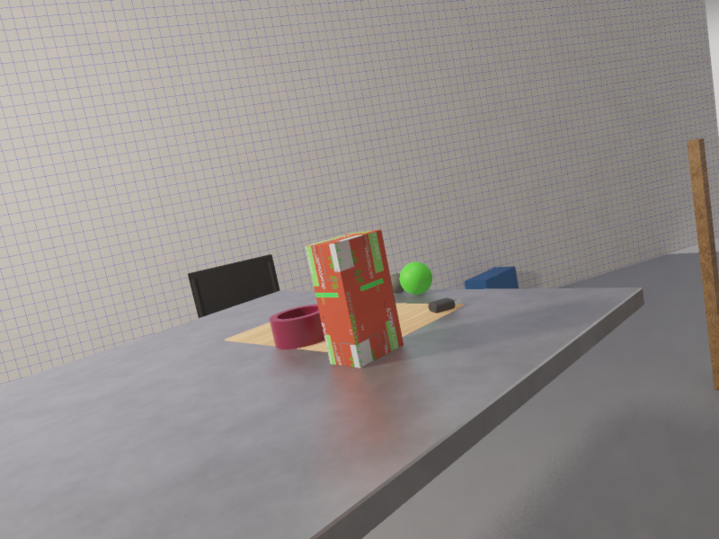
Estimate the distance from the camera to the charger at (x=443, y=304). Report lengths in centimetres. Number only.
95.7
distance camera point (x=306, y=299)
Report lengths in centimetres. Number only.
133.8
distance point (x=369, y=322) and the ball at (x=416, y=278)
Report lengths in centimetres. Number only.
35.6
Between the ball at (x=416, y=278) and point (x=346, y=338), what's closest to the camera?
point (x=346, y=338)
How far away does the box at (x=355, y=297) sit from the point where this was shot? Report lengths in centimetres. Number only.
75.1
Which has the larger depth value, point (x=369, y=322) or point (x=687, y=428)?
point (x=687, y=428)
